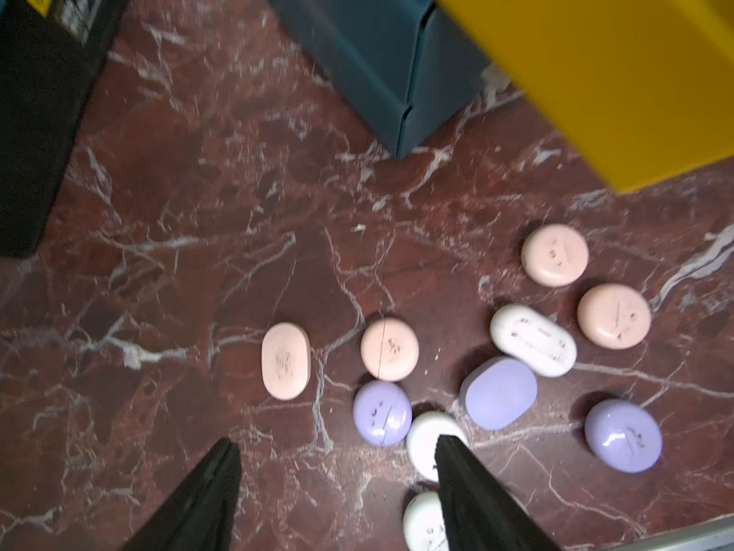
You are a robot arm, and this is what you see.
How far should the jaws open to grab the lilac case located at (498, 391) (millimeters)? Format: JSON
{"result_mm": 60}
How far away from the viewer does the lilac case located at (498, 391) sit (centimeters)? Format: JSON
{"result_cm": 24.5}
